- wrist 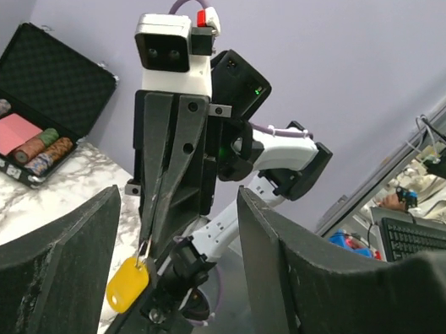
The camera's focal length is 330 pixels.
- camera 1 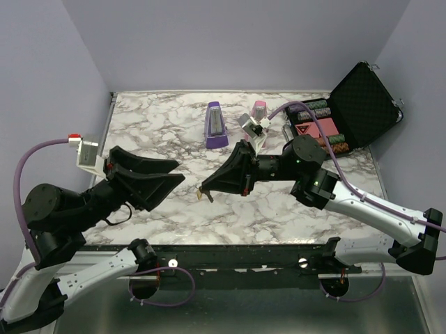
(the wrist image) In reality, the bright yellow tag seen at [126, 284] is 2.1 centimetres wide.
